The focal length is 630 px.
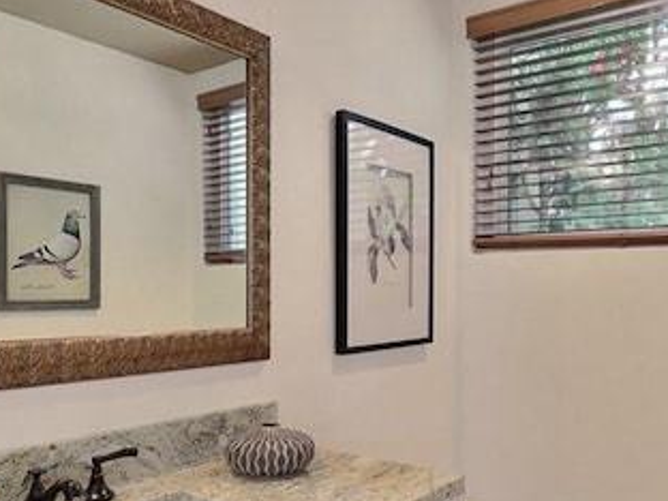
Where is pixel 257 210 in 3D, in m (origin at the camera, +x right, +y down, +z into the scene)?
(-0.18, -0.09, 1.63)

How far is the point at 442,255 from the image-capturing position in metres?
2.35

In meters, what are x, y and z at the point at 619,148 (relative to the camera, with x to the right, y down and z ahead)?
(0.96, -0.34, 2.09)

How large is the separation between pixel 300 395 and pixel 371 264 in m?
0.48

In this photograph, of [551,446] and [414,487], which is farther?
[551,446]

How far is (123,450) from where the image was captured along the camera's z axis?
1272 millimetres

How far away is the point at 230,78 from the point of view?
1.61 m

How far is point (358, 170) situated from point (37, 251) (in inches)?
38.4

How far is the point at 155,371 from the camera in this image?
1.39 metres

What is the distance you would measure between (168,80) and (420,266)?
1.06 meters

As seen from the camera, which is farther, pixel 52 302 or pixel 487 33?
pixel 487 33

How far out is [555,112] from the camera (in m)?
2.24

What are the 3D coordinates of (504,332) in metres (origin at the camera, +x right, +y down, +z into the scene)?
(0.63, 0.31, 2.27)

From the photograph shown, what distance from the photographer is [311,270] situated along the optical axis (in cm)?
179

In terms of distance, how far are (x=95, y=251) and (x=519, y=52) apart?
169cm

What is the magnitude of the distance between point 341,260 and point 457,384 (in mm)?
833

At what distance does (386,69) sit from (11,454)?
1.55 meters

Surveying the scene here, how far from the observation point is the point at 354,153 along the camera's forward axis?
1.92m

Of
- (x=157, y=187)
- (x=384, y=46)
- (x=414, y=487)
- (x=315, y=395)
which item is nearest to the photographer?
(x=414, y=487)

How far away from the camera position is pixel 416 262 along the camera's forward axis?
2166 millimetres

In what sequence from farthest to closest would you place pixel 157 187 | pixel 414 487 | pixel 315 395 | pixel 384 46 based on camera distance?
pixel 384 46
pixel 315 395
pixel 157 187
pixel 414 487

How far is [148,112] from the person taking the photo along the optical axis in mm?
1456

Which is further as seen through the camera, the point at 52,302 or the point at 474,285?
the point at 474,285
